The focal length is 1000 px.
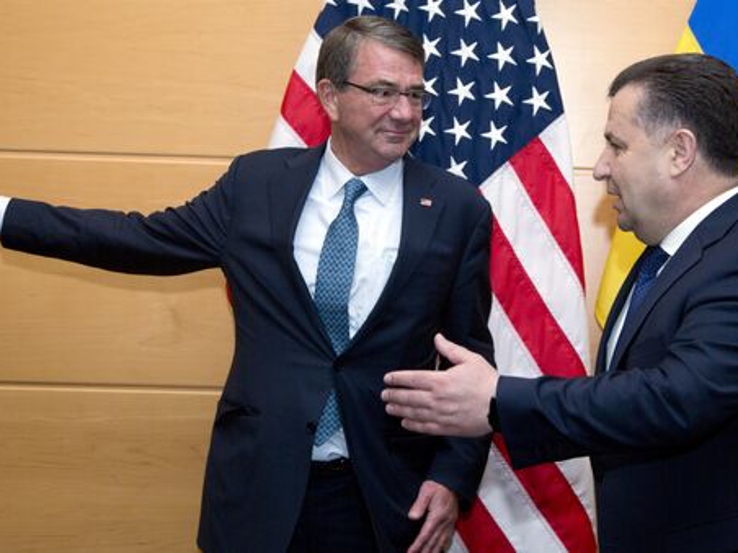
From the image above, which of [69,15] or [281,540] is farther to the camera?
[69,15]

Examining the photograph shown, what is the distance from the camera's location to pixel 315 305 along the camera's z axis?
2.02m

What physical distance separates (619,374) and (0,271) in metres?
1.97

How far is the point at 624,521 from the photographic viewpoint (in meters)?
1.61

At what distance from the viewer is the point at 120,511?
2885 mm

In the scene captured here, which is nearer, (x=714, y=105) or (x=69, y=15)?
(x=714, y=105)

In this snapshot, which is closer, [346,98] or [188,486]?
[346,98]

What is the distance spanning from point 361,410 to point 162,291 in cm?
105

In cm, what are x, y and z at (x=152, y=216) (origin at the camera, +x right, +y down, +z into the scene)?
(-48, -13, 220)

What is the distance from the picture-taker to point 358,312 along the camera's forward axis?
6.73 feet

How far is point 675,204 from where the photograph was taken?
168cm

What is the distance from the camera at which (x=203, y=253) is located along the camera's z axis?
219cm

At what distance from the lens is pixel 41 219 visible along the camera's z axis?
2074 millimetres

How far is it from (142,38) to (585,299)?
1.41m

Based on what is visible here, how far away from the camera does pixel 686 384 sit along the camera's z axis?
1422mm

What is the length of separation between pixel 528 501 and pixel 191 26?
5.16 feet

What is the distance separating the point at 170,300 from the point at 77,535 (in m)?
0.73

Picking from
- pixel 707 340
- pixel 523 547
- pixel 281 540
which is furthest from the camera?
pixel 523 547

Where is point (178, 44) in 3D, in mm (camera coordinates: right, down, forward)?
(-529, -644, 2784)

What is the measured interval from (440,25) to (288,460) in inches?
49.1

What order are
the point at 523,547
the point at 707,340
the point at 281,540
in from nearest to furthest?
the point at 707,340, the point at 281,540, the point at 523,547

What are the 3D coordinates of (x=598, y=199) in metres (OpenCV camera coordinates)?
(0.65, -0.22, 2.82)

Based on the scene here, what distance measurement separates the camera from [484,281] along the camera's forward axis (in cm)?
216
